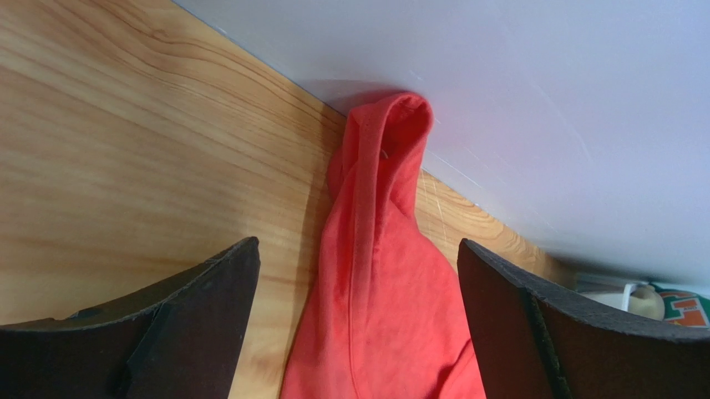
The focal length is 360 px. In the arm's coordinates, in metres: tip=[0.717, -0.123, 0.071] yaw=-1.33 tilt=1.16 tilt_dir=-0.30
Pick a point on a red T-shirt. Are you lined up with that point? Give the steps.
Red T-shirt: at (383, 347)
Spot straight below the gripper: (289, 242)
Error right in the image ≈ 0.084 m
Error up in the image ≈ -0.075 m
Image right, in the arm's axes = (cos(yaw), sin(yaw)) = (cos(-1.33), sin(-1.33)) = (0.238, -0.971)
Image up, in the arm's axes = (-sin(yaw), cos(yaw)) = (0.971, 0.238)
Move = error right × image right + error up × image up = 0.084 × (0.238, -0.971) + (-0.075) × (0.971, 0.238) = (-0.053, -0.099) m
New position = tip + move = (0.717, -0.123) + (-0.053, -0.099) = (0.664, -0.222) m
Distance to move = √((-0.053)² + (-0.099)²) = 0.112 m
Lined up (within 0.02 m)? 0.112 ≥ 0.02, so no
